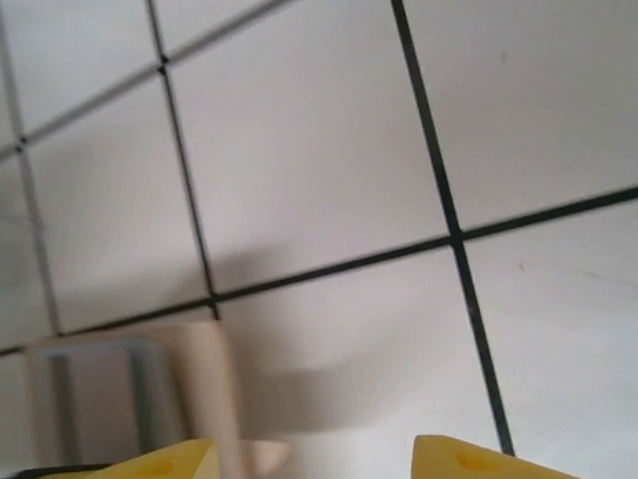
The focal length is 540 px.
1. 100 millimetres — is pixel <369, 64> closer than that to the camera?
no
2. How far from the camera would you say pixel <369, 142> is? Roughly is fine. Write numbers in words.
one hundred eighty-six millimetres
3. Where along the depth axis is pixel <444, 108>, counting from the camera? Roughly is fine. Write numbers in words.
one hundred seventy-four millimetres
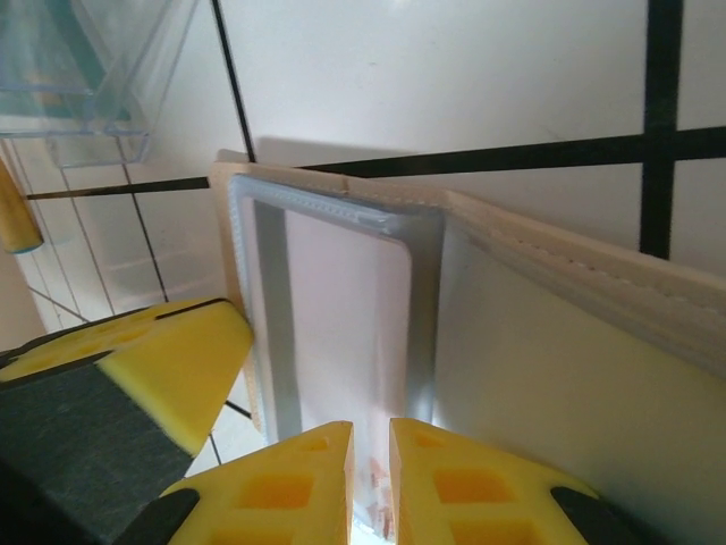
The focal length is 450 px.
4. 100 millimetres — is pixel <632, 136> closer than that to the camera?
yes
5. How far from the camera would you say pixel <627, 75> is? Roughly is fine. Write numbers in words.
sixty-two millimetres
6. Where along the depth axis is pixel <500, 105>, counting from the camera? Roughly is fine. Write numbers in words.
seventy-five millimetres
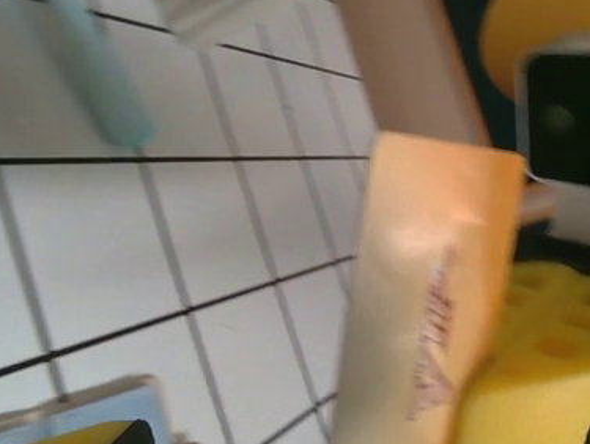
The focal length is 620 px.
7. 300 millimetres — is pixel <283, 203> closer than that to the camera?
no
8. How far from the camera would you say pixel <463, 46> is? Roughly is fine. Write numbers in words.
seven hundred forty-four millimetres
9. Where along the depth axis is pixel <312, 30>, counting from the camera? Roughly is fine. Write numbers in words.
six hundred seventy-eight millimetres
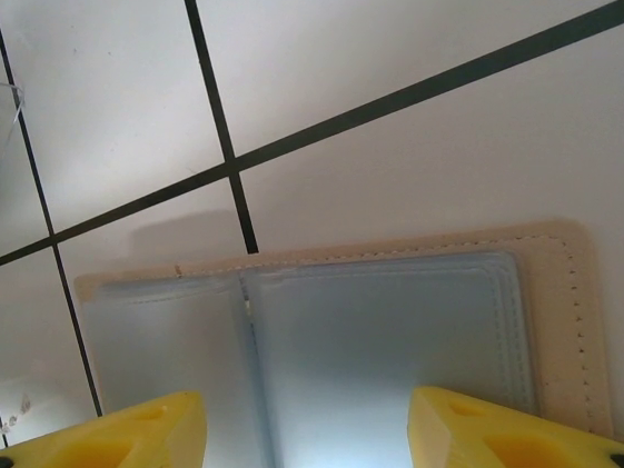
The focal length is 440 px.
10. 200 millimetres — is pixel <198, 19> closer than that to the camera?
yes
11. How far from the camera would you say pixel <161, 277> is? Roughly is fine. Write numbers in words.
one hundred forty millimetres
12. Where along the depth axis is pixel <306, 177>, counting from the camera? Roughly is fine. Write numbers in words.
one hundred eight millimetres
